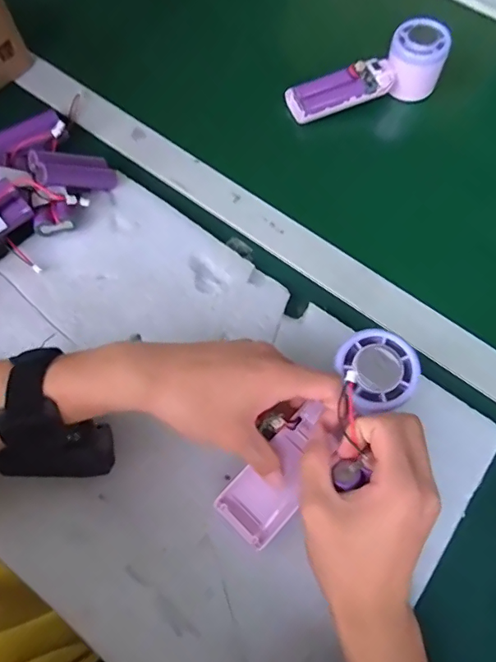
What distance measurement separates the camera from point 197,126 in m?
1.08

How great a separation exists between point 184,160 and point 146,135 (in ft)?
0.16

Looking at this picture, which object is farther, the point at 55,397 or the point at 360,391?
the point at 360,391

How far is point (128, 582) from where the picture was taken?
313mm

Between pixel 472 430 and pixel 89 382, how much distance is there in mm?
273

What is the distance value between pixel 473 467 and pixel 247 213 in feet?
0.93

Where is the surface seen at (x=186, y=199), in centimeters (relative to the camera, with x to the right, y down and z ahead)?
(-6.0, -12.9, 47.3)

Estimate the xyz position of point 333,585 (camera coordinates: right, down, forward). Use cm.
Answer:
(4.7, 13.9, 26.5)

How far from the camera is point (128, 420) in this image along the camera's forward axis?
344 mm

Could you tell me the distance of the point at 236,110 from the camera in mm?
1049

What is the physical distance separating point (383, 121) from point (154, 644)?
0.55 metres

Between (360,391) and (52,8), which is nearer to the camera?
(360,391)

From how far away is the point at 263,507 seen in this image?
1.065 feet

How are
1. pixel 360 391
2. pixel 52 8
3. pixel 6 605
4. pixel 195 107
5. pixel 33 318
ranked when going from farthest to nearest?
pixel 195 107 → pixel 52 8 → pixel 6 605 → pixel 33 318 → pixel 360 391

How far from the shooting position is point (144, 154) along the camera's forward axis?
0.48m

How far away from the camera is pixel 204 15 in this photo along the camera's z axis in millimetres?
918

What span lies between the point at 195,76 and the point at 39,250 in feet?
2.53

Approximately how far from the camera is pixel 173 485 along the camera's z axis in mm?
338

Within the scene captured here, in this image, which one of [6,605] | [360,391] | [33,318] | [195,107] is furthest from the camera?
[195,107]

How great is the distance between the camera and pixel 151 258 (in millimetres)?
409

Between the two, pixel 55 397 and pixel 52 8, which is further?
pixel 52 8

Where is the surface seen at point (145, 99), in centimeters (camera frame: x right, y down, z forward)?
(-22.2, -50.2, 105.0)

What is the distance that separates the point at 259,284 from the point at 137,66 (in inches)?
32.43
